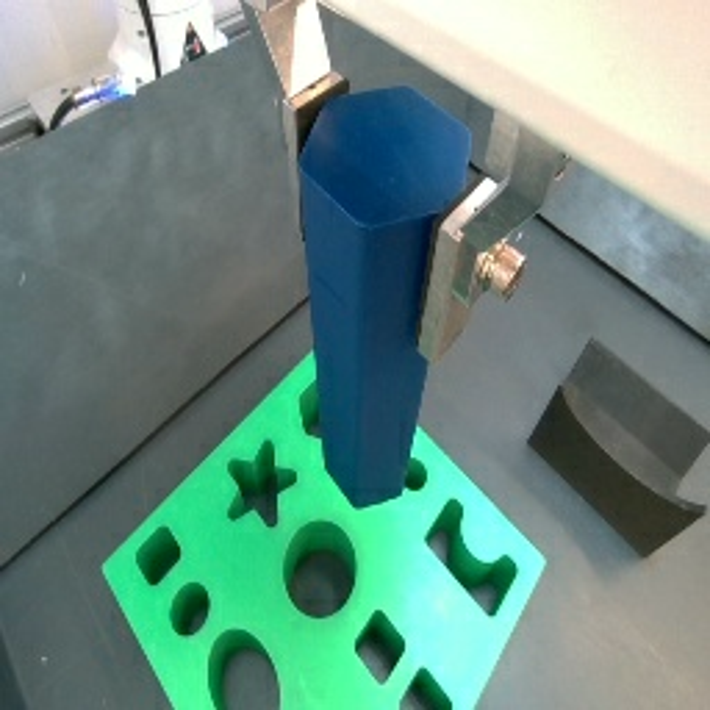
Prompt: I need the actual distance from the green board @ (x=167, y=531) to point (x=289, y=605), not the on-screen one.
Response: A string stretched from the green board @ (x=167, y=531) to point (x=289, y=605) would measure 104 mm.

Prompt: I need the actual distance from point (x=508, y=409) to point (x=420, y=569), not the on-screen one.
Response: A string stretched from point (x=508, y=409) to point (x=420, y=569) would measure 184 mm.

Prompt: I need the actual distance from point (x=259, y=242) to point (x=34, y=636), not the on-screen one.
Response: A string stretched from point (x=259, y=242) to point (x=34, y=636) would measure 317 mm.

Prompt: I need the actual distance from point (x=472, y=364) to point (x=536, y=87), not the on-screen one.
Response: A string stretched from point (x=472, y=364) to point (x=536, y=87) would measure 409 mm.

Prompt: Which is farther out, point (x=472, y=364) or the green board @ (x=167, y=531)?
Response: Measured from the camera, the farther of point (x=472, y=364) and the green board @ (x=167, y=531) is point (x=472, y=364).

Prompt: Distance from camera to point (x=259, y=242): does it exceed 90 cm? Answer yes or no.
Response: No.

